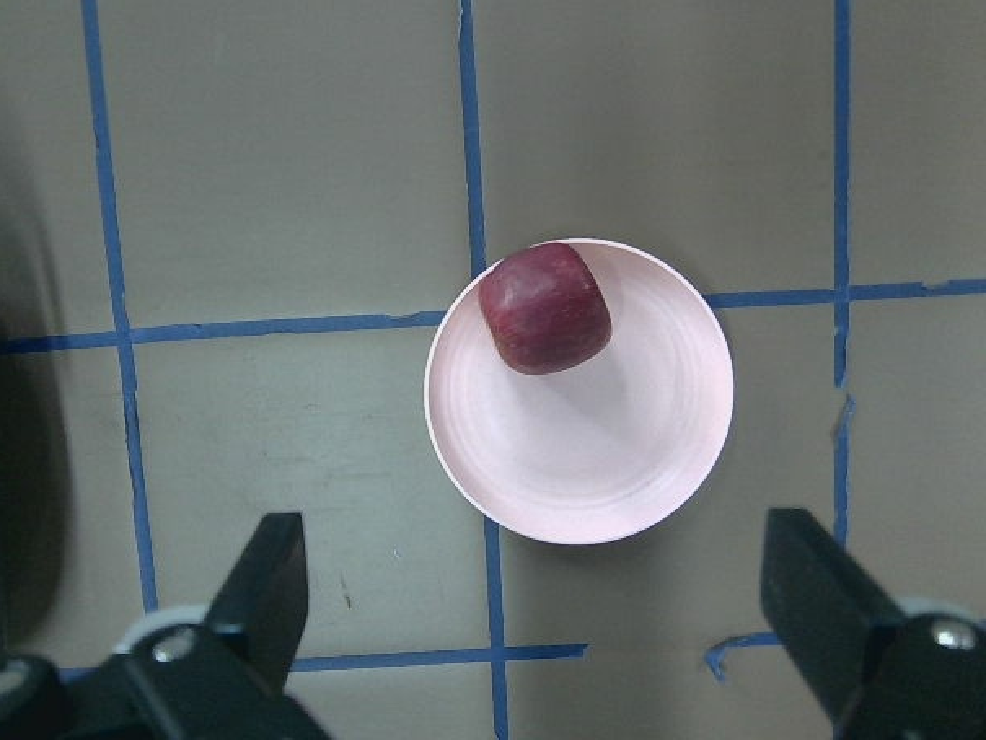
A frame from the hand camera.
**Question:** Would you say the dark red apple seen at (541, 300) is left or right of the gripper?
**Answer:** right

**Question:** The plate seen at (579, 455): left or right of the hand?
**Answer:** right

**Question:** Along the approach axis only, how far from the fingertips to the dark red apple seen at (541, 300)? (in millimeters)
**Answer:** 275 mm

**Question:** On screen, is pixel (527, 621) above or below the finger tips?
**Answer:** below

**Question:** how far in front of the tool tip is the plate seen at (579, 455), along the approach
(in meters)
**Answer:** 0.340 m

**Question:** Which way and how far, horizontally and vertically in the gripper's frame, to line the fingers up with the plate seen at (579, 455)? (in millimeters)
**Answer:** 49 mm right / 107 mm down

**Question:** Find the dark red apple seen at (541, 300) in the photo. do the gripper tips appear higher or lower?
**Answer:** lower

